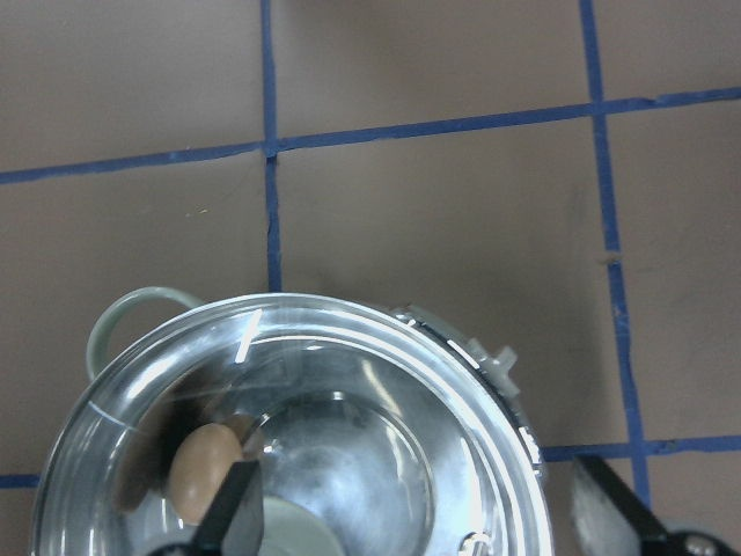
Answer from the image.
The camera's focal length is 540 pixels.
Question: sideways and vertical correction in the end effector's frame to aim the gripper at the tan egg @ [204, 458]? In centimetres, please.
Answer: left 11, then down 6

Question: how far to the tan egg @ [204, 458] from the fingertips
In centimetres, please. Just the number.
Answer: 20

